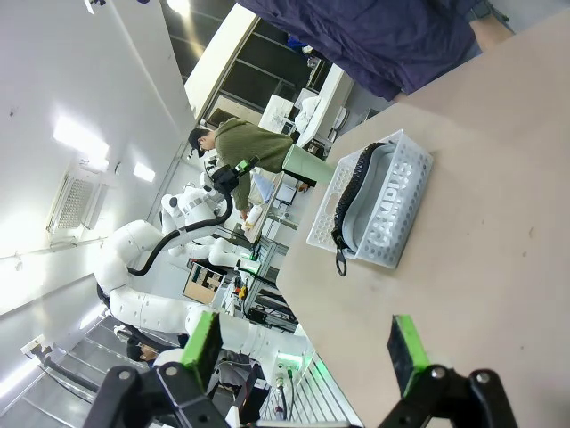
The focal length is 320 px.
| farther target (the point at (x=75, y=198), the point at (x=256, y=407)) | the point at (x=75, y=198) |
| the point at (x=61, y=214)/the point at (x=345, y=250) farther from lens | the point at (x=61, y=214) |
| depth to the point at (x=139, y=44) | 2.4 m |
| lens-to-point at (x=49, y=383) distance | 2.4 m |
| the point at (x=134, y=398) depth from viewpoint | 0.1 m |
